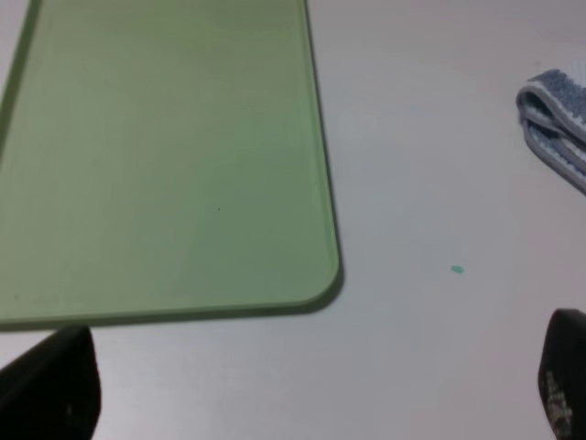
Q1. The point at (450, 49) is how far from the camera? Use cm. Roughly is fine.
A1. That's 54 centimeters.

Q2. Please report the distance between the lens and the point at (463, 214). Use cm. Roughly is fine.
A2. Depth: 43 centimeters.

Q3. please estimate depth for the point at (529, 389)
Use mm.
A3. Looks like 358 millimeters.

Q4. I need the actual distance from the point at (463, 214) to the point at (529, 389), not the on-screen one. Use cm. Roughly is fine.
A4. I'd say 14 centimeters.

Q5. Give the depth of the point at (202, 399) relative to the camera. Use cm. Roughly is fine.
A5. 34 centimeters.

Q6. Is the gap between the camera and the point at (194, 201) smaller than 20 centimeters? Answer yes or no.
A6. no

